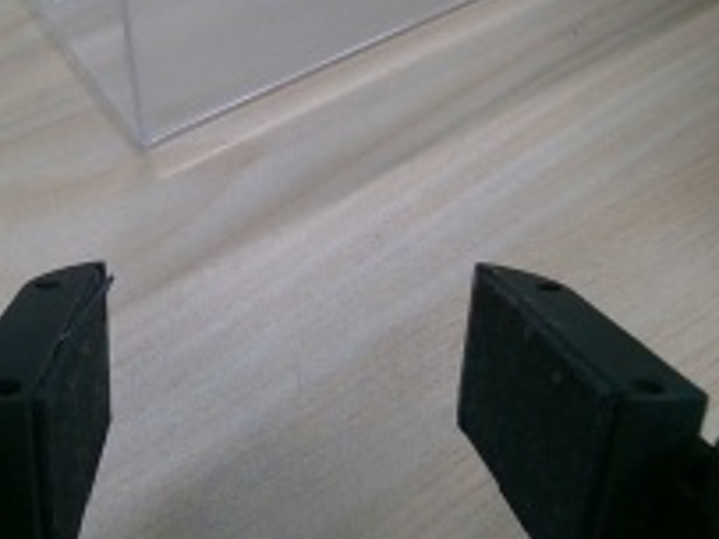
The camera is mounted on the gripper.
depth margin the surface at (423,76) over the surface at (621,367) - 10.7 centimeters.
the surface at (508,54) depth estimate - 19.0 centimeters.
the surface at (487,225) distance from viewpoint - 16.2 centimeters.
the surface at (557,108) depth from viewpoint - 18.3 centimeters.
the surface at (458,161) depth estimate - 17.0 centimeters.
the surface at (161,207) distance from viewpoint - 15.3 centimeters.
